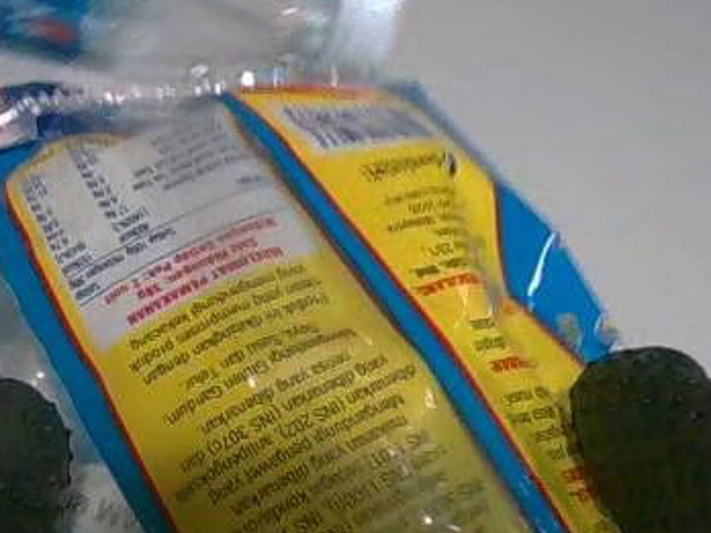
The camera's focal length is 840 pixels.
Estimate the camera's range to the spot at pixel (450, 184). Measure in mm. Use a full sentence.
The spot at pixel (450, 184) appears at a camera distance of 128 mm.

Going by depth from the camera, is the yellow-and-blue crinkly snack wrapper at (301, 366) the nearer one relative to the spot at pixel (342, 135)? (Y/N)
Y

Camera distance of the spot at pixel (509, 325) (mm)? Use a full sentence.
The distance between the lens and the spot at pixel (509, 325) is 116 mm.

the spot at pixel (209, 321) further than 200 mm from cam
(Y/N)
N

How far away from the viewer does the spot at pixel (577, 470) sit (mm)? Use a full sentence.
From where the picture was taken, the spot at pixel (577, 470) is about 97 mm away.

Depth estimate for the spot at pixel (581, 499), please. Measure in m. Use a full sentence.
The distance between the lens and the spot at pixel (581, 499) is 0.093 m.

